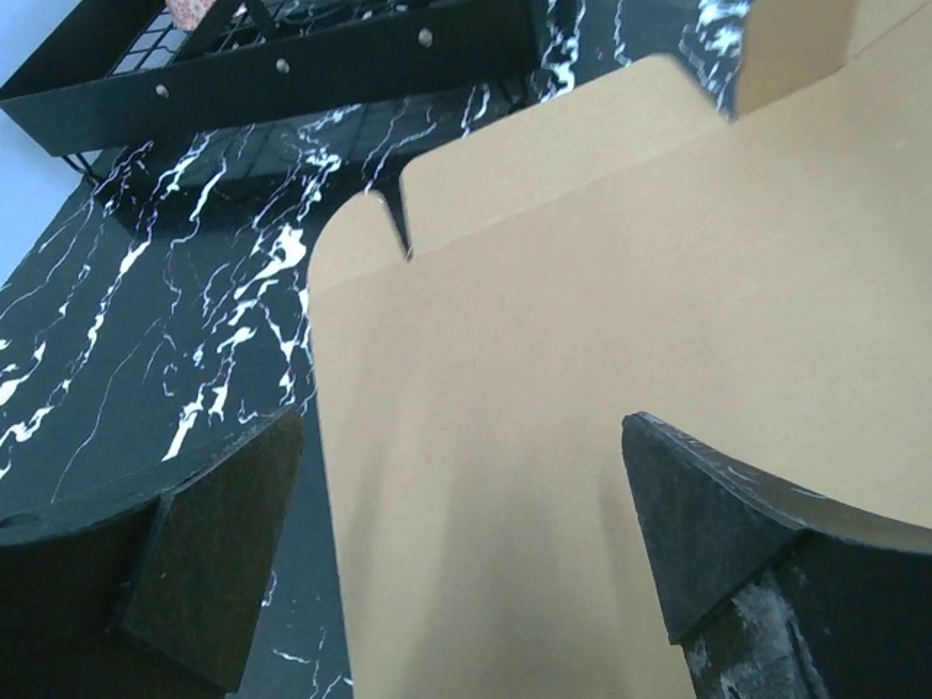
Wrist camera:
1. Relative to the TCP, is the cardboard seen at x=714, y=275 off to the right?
Yes
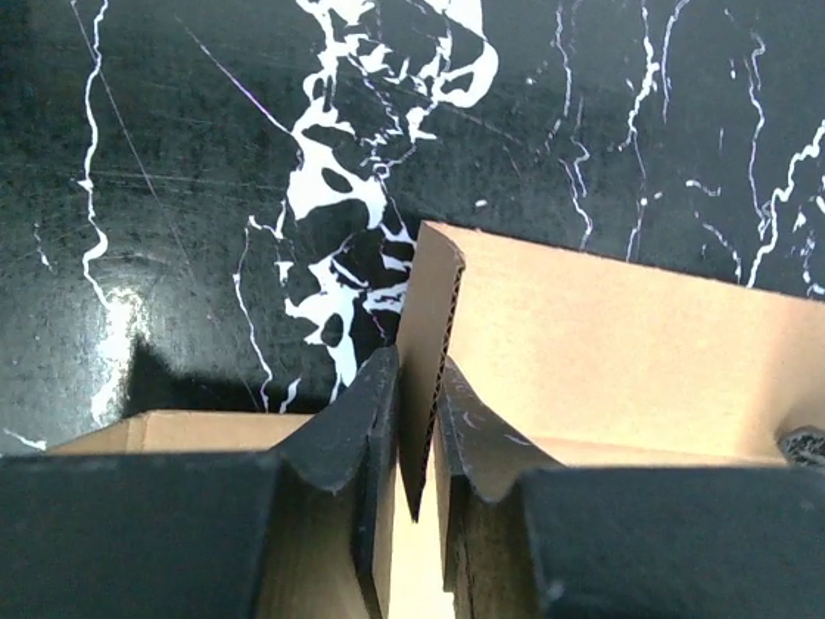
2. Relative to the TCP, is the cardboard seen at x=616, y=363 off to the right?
Yes
